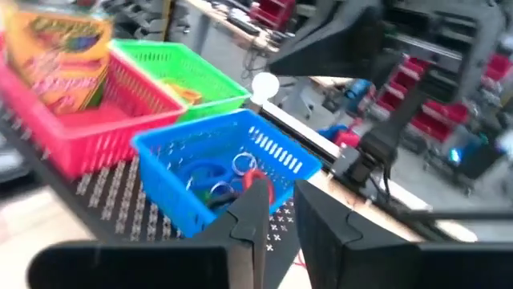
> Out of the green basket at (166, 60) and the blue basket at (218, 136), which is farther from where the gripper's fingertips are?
green basket
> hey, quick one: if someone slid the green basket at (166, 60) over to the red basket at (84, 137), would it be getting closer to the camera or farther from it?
closer
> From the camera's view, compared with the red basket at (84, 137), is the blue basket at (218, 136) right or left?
right
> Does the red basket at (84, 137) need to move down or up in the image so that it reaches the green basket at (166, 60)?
up
